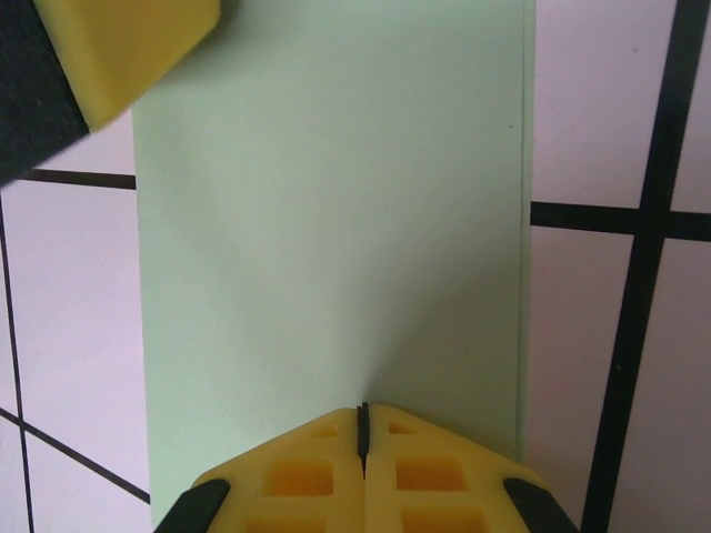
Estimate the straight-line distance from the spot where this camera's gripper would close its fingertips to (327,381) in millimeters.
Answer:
14

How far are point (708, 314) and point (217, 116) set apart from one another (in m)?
0.101

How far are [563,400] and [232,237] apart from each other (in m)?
0.078

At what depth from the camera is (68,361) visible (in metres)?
0.152

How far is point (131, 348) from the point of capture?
0.133 m

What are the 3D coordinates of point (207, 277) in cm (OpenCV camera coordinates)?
(-3.8, 0.1, 11.1)

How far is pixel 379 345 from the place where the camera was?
9.1cm

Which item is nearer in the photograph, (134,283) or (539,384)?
(539,384)

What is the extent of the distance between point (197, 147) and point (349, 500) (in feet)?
0.281

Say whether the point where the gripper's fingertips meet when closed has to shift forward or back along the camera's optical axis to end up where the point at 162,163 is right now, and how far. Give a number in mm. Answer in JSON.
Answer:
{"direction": "forward", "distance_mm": 20}

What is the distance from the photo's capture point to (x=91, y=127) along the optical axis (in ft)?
0.230

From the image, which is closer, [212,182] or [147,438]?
[212,182]

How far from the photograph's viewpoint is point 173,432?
5.03 inches

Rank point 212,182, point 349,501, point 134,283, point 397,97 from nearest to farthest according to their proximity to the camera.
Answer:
point 349,501
point 397,97
point 212,182
point 134,283

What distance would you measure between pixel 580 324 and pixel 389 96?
2.06 inches

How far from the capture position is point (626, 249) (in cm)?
6.7

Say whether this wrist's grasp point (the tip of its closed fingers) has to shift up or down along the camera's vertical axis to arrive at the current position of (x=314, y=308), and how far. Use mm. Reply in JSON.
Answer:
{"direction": "up", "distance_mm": 26}

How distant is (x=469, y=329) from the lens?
81 millimetres

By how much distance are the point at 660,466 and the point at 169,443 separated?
122mm

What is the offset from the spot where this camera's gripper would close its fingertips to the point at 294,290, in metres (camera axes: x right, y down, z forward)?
(-0.016, -0.030, 0.006)

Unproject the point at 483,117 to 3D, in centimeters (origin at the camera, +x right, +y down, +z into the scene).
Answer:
(2.2, -2.6, 7.4)

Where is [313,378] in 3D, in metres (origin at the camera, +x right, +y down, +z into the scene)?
(-0.009, 0.024, 0.100)

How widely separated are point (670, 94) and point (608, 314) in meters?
0.033

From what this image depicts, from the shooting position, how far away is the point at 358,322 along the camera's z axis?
0.302 ft

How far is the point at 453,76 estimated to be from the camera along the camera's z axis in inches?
2.96

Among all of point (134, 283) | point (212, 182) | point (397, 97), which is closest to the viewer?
point (397, 97)

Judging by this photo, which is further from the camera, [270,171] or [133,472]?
[133,472]
